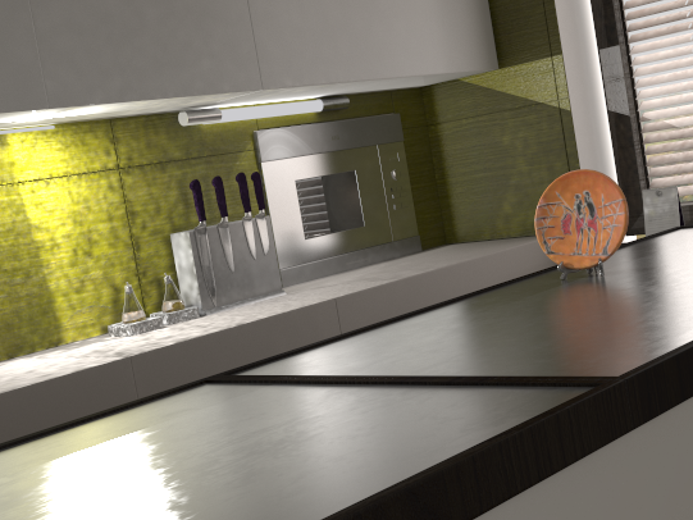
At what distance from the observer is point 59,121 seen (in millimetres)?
2750

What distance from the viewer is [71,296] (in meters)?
2.81

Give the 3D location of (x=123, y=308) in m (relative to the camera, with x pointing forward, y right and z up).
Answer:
(2.93, -0.58, -0.12)

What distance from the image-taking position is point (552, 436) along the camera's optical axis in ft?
3.51

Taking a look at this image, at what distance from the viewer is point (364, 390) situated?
1.36 meters

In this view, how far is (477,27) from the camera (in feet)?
11.8

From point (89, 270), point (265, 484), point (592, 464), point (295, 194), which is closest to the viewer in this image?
point (265, 484)

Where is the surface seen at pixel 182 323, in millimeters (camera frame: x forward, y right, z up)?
(2837, -412, -159)

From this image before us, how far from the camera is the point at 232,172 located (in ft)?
10.6

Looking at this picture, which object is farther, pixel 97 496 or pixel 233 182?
pixel 233 182

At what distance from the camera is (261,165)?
3.31 meters

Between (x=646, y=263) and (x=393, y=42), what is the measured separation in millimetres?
1376

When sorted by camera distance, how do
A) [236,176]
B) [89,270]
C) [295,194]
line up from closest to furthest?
1. [89,270]
2. [236,176]
3. [295,194]

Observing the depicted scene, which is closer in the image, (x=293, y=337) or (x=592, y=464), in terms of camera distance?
(x=592, y=464)

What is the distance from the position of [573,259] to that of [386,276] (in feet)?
3.74

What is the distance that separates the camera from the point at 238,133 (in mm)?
3268

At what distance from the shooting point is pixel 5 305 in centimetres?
268

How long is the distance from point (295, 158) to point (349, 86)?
0.93 feet

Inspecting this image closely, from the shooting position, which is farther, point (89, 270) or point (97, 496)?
point (89, 270)

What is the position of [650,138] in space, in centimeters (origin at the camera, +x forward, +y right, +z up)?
(359, 94, 38)

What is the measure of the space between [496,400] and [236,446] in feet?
0.90

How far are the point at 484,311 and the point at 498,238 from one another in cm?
197

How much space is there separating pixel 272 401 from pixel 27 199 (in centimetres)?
156
